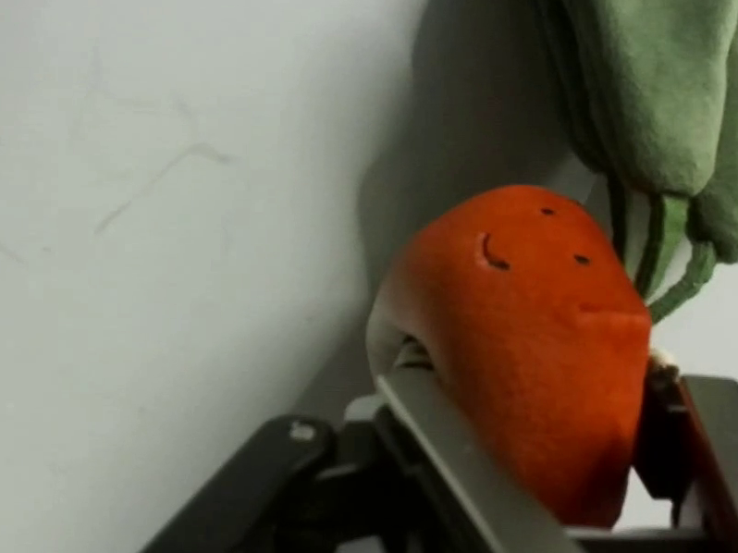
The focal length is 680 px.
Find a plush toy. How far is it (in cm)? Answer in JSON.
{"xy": [523, 337], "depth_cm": 12.4}
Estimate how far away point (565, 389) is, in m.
0.122
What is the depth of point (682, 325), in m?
0.232
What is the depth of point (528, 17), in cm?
18.9
